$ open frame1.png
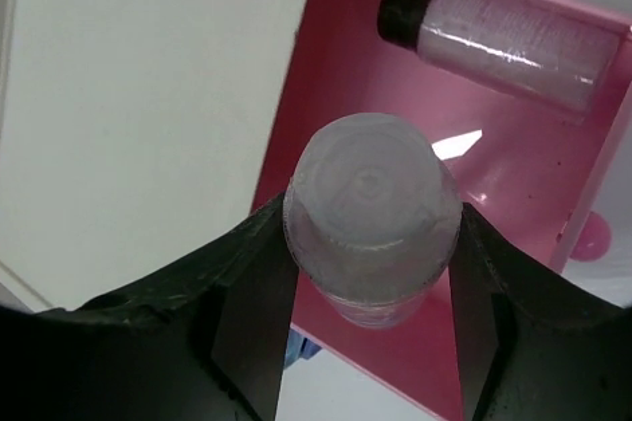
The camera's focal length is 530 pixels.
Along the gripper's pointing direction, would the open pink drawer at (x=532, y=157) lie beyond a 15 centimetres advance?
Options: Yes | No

No

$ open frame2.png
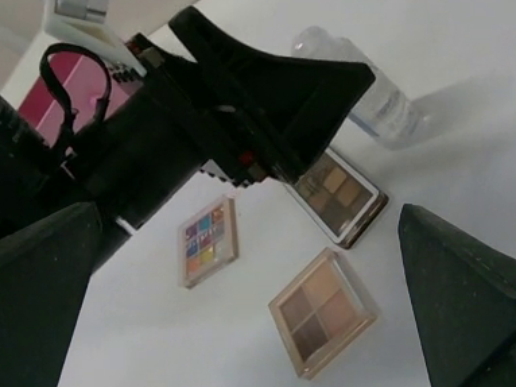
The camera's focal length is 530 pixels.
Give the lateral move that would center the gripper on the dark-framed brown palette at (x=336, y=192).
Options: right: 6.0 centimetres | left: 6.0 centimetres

right: 6.0 centimetres

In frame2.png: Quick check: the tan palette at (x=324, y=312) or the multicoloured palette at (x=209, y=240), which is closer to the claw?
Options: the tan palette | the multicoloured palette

the tan palette

